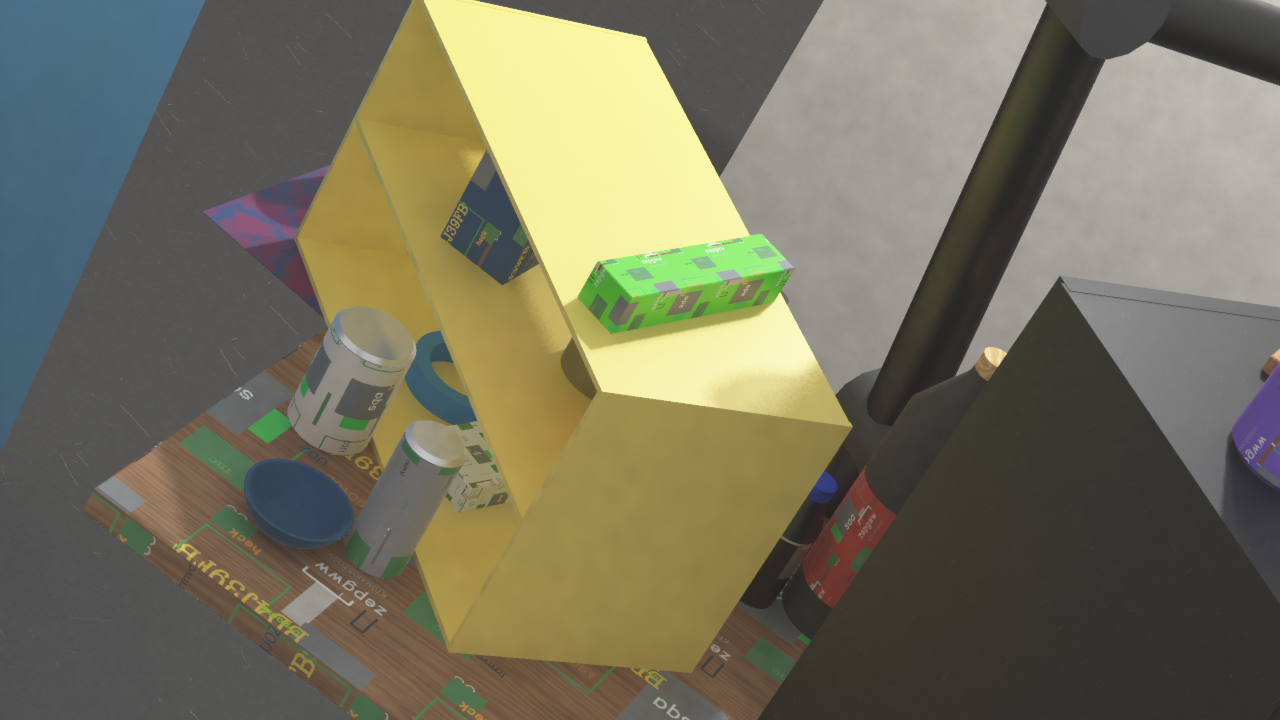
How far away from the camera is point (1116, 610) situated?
2135mm

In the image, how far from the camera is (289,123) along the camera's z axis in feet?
13.464

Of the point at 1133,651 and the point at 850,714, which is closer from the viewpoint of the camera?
the point at 1133,651

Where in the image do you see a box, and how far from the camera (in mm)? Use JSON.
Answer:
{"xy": [684, 283], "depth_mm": 2336}

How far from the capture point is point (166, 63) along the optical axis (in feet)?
9.702

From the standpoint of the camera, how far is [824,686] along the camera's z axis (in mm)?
2404

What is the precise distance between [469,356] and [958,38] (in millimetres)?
1440

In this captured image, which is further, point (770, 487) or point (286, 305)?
point (286, 305)

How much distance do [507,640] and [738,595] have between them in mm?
198

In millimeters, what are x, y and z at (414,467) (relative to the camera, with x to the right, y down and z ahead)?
(-177, 84, 2353)

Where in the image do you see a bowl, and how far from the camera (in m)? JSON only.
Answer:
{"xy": [297, 504], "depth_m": 2.438}

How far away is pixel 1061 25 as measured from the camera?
2.382 metres

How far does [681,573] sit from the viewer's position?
2.417 metres

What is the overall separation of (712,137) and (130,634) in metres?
1.692

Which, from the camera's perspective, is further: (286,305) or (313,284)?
(286,305)

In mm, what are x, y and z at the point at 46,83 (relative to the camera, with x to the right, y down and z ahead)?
(-538, -251, 2725)

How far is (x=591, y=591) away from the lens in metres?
2.396

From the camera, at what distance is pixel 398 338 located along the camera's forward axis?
249.1 cm

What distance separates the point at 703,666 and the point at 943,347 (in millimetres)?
345
